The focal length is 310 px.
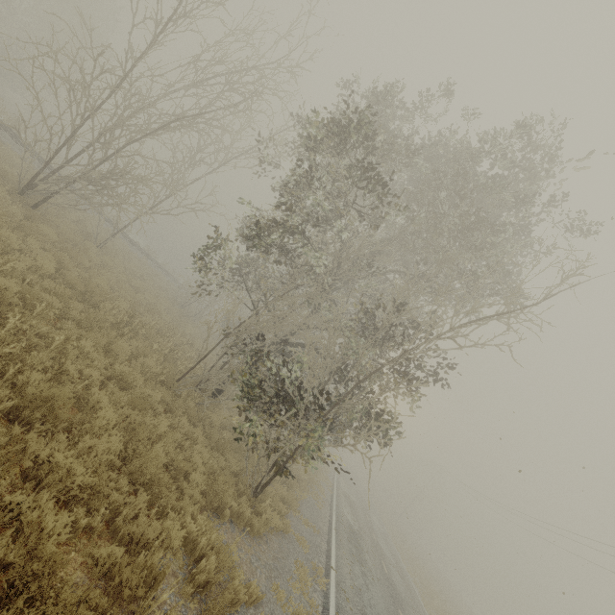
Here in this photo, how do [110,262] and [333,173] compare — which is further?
[110,262]

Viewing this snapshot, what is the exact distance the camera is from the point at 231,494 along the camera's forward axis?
7.71 metres

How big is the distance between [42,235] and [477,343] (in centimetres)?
1464

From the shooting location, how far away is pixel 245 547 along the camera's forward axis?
697 centimetres

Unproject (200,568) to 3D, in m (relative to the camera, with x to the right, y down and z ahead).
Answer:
(-1.70, 4.13, 4.87)

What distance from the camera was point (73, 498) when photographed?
4309mm

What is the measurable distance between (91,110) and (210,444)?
14.0 meters

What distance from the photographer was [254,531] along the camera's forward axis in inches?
299

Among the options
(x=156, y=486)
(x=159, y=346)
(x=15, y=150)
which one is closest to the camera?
(x=156, y=486)

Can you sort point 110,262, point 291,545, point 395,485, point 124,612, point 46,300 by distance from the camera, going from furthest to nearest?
point 395,485
point 110,262
point 291,545
point 46,300
point 124,612

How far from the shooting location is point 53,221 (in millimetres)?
14172

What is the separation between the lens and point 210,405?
12148 mm

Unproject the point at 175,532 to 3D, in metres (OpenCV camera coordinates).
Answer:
(-2.01, 3.43, 4.68)

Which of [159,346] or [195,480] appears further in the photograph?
[159,346]

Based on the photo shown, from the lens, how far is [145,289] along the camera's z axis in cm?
2042

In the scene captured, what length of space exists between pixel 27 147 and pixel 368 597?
29.4m

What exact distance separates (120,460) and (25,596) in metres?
3.01

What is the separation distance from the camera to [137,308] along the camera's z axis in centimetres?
1491

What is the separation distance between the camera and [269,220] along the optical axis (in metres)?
9.23

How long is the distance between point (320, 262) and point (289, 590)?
8.90m

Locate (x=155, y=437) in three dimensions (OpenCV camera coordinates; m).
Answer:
(-3.34, 2.85, 6.74)

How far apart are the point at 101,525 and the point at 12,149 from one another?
22.5 meters

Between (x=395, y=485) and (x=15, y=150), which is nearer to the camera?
(x=15, y=150)
